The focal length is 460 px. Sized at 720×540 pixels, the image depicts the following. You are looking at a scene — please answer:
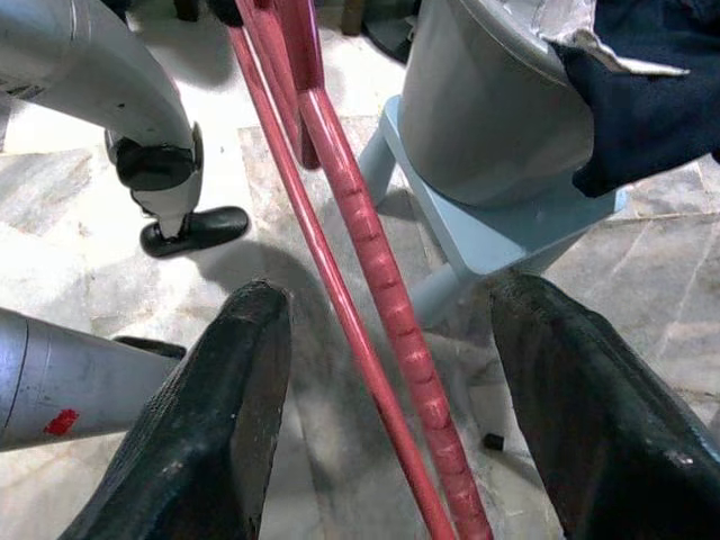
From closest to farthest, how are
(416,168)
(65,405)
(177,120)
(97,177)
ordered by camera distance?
(65,405) < (177,120) < (416,168) < (97,177)

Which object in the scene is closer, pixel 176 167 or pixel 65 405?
pixel 65 405

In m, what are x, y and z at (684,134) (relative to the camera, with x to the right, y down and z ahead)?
(0.223, -0.091, 0.312)

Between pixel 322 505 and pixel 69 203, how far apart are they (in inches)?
26.79

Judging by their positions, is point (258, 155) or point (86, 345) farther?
point (258, 155)

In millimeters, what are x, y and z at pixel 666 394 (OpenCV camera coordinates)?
(42, 17, 62)

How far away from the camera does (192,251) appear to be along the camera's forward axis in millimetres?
800

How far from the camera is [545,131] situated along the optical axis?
40.5 centimetres

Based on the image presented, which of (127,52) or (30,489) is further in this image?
(30,489)

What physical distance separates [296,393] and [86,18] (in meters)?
0.60

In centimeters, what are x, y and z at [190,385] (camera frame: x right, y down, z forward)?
(-2.4, 1.7, 6.3)

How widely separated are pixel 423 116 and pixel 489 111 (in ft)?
0.33

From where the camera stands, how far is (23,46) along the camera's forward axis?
284 mm

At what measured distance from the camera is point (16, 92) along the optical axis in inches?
12.65

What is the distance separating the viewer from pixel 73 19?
30.4cm

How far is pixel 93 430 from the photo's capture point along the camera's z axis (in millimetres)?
325

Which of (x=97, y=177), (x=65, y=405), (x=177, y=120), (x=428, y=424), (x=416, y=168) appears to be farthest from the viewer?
(x=97, y=177)

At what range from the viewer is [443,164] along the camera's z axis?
54.6 centimetres

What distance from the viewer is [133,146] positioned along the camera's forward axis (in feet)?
1.50

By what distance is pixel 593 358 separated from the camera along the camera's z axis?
0.07 m

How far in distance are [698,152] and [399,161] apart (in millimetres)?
372

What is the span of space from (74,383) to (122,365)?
0.05 m

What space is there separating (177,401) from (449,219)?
57.1cm
